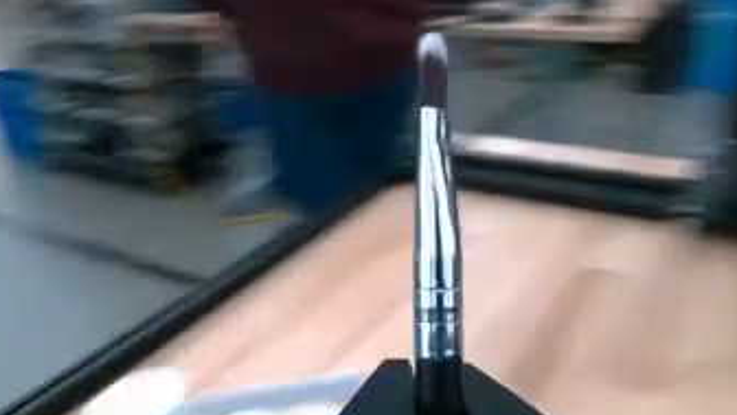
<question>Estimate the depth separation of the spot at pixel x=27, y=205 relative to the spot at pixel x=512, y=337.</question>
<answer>Approx. 2.65m.</answer>
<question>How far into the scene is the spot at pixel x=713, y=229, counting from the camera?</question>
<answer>Approx. 0.66m.</answer>
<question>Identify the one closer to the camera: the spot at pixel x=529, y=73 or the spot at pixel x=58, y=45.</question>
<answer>The spot at pixel x=58, y=45.</answer>
